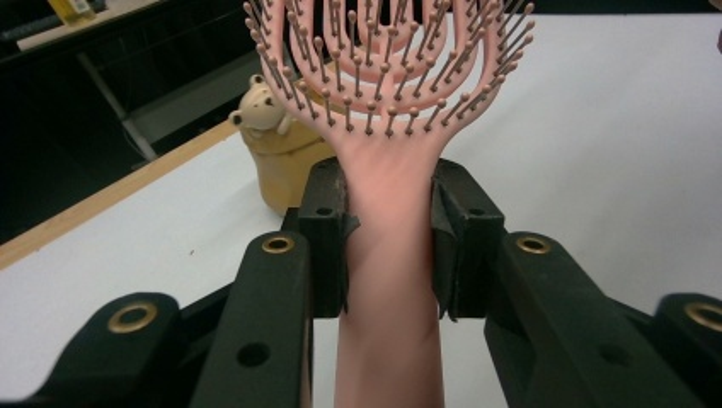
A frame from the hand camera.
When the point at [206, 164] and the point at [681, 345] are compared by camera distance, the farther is the point at [206, 164].
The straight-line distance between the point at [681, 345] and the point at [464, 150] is 25 centimeters.
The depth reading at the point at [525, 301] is 6 centimeters.
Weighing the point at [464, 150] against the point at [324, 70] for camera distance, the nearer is the point at [324, 70].
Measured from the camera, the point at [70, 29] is 101 centimeters away.
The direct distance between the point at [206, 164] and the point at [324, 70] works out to 33 centimeters.
